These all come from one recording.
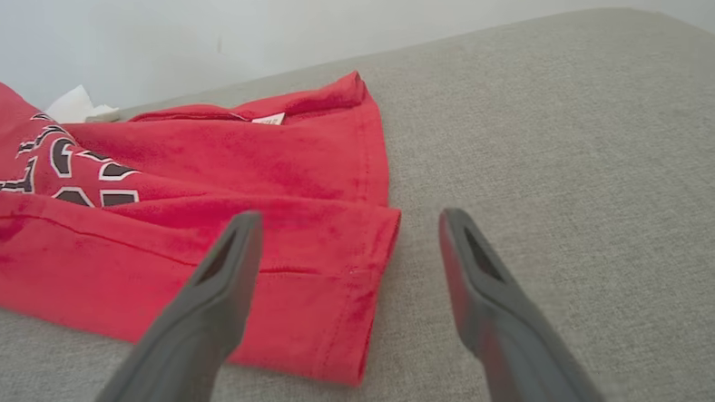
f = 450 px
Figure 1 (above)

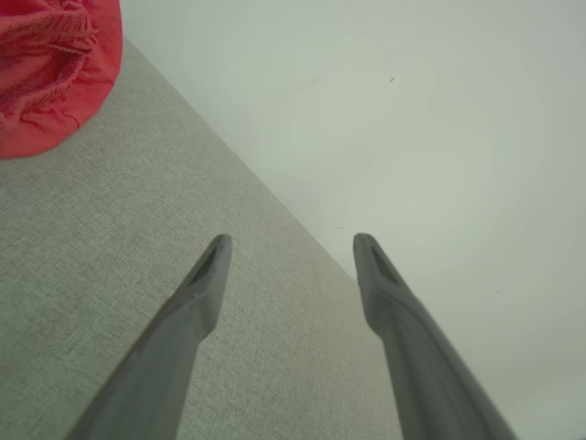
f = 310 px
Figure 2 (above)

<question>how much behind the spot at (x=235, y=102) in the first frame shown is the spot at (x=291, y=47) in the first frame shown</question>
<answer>From the camera, the spot at (x=291, y=47) in the first frame shown is more distant than the spot at (x=235, y=102) in the first frame shown by 0.20 metres.</answer>
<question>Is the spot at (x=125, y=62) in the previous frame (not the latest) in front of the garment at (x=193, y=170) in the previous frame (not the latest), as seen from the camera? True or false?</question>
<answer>false</answer>
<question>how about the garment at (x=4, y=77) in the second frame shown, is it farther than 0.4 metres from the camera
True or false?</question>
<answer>false</answer>
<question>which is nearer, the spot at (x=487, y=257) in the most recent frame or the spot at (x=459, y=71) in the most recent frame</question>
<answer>Of the spot at (x=487, y=257) in the most recent frame and the spot at (x=459, y=71) in the most recent frame, nearest the camera position is the spot at (x=459, y=71) in the most recent frame.</answer>
